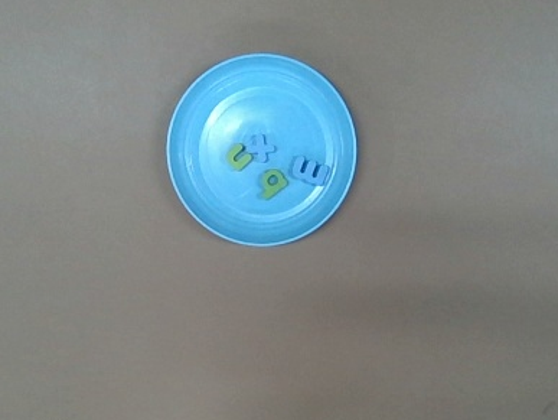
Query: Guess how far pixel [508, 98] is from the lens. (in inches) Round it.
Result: 24 in.
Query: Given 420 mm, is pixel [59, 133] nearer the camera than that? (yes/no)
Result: No.
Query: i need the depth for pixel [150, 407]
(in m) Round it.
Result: 0.65 m.
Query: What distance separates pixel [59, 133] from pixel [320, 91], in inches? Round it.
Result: 11 in.
